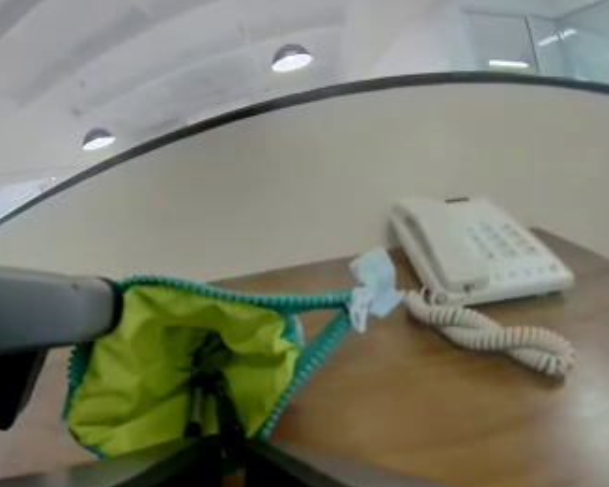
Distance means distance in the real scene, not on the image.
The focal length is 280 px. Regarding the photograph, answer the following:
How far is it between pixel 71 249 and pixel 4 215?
24.6 centimetres

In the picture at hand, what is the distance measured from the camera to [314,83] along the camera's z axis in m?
4.604

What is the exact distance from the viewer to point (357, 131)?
1.467ft

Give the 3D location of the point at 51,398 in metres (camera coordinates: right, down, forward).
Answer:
(-0.286, 0.170, 0.207)

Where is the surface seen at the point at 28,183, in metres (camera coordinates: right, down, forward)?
(-4.333, -1.225, 3.277)

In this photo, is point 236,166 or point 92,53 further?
point 92,53

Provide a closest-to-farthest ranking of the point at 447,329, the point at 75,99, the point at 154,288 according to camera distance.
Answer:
the point at 154,288
the point at 447,329
the point at 75,99

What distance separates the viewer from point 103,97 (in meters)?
3.870

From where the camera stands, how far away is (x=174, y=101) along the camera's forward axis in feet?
14.151

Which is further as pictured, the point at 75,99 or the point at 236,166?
the point at 75,99

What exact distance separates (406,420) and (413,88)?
18.19 inches

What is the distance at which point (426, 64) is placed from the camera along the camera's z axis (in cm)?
304.9

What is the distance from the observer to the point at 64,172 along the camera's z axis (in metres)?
3.730

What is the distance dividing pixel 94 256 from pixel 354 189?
516 mm

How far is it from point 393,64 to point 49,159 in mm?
5292

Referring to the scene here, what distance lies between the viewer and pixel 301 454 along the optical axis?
80 mm

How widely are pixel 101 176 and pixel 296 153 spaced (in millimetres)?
355

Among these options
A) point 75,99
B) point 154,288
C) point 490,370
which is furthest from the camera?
point 75,99

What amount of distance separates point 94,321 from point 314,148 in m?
0.423

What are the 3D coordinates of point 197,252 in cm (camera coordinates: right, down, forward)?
(-19.2, 1.3, 48.5)

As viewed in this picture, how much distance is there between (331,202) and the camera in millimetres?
471

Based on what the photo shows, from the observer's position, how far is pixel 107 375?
3.32 inches

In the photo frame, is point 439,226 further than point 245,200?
No
